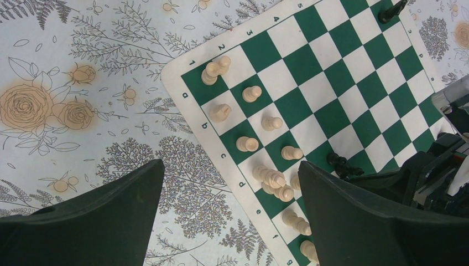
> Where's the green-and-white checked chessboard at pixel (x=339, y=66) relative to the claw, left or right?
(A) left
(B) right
(B) right
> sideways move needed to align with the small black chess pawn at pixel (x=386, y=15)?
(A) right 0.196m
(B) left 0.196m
(A) right 0.196m
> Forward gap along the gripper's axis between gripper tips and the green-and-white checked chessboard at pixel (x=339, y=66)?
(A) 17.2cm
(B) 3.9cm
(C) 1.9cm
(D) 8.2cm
(A) 17.2cm
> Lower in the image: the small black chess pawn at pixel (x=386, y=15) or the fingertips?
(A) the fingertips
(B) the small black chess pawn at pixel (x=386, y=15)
(A) the fingertips
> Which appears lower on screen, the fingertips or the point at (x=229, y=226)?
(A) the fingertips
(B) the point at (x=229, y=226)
(B) the point at (x=229, y=226)
